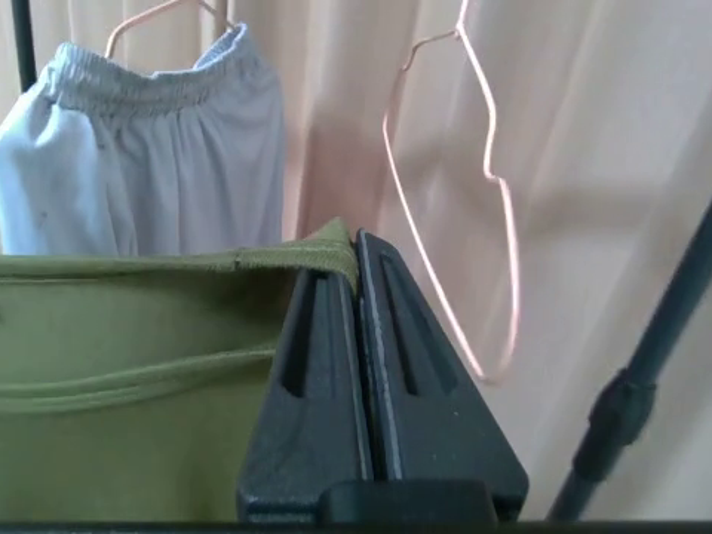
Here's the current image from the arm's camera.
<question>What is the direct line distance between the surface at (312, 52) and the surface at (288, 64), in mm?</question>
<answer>44 millimeters</answer>
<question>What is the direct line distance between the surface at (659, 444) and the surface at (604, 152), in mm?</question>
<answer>349 millimeters</answer>
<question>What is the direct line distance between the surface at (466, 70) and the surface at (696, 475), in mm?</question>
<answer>527 millimeters</answer>
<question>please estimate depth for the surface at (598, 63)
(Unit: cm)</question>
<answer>45.8 centimeters</answer>
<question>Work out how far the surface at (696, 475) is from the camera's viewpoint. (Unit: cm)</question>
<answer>57.6 centimeters</answer>
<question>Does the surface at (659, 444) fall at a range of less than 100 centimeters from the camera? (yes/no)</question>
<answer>yes</answer>
